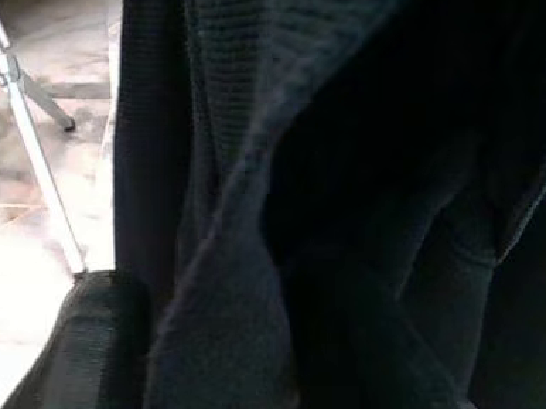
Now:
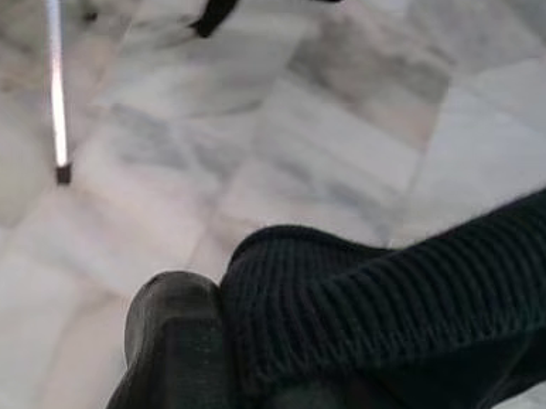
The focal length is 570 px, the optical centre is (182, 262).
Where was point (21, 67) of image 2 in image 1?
[20, 193]
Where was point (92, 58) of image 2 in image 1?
[81, 165]
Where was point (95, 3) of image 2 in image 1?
[70, 115]
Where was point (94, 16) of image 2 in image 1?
[72, 126]
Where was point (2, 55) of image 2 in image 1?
[0, 189]
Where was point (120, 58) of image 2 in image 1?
[107, 156]
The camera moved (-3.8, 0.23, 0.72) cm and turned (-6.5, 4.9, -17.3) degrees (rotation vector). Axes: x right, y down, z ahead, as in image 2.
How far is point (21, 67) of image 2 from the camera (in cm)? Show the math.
Same point in image 1: (20, 193)
Lens distortion: small
Corrected for the turn = (20, 193) rotated by (6.5, -4.9, 17.3) degrees = (1, 69)
Shift in x = 1 - 21 = -20 px
Pixels from centre = 1 - 182 = -181 px
Depth = (focal length * move right - pixels from centre * move ahead) / shift = (570 * (-3.8) - (-181) * 0.72) / (-20) = (-2166 - (-130.32)) / (-20) = -2035.68 / (-20) = 101.8 cm
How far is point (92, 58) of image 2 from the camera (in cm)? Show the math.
Same point in image 1: (81, 165)
Lens distortion: small
Corrected for the turn = (81, 165) rotated by (6.5, -4.9, 17.3) degrees = (72, 61)
Shift in x = 72 - 92 = -20 px
Pixels from centre = 72 - 182 = -110 px
Depth = (focal length * move right - pixels from centre * move ahead) / shift = (570 * (-3.8) - (-110) * 0.72) / (-20) = (-2166 - (-79.2)) / (-20) = -2086.8 / (-20) = 104.3 cm
